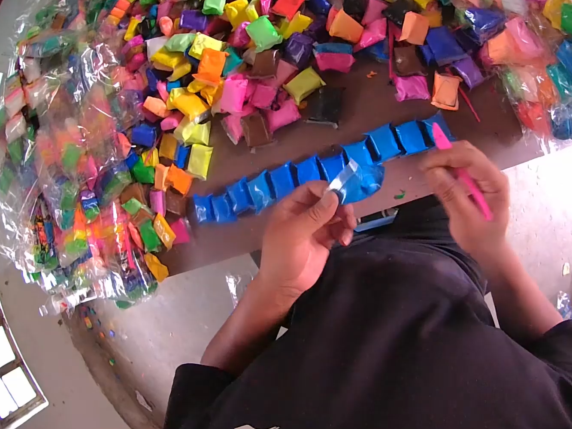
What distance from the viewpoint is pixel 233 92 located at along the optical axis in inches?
16.07

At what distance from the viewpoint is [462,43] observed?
0.940 ft

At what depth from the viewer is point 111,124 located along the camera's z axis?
44.8 cm

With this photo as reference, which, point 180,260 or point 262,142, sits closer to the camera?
point 262,142

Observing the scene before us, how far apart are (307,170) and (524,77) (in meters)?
0.39

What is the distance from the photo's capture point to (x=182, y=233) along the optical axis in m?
0.53

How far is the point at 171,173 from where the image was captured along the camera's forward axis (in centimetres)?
50.1

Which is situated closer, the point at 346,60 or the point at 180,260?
the point at 346,60

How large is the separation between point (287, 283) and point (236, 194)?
8.55 inches

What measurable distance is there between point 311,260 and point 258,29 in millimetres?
369

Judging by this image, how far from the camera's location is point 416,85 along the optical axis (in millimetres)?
337

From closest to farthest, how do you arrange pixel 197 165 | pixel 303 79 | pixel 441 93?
pixel 441 93, pixel 303 79, pixel 197 165

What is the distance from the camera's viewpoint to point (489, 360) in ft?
0.50

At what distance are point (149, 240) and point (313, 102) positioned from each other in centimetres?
44.0

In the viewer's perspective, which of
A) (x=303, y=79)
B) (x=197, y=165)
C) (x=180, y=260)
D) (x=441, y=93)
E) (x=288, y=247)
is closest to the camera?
(x=288, y=247)

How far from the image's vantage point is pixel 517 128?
30.5cm

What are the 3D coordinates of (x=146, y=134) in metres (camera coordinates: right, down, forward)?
(-0.298, -0.165, 0.480)

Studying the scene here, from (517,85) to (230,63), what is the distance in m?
0.48

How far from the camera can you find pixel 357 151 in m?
0.38

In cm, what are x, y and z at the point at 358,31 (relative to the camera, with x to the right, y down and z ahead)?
(10.6, -30.0, 34.2)

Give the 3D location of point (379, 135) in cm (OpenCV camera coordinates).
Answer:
(13.9, -12.0, 36.9)

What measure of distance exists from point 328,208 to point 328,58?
255 millimetres

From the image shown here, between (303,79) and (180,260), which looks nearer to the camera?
(303,79)
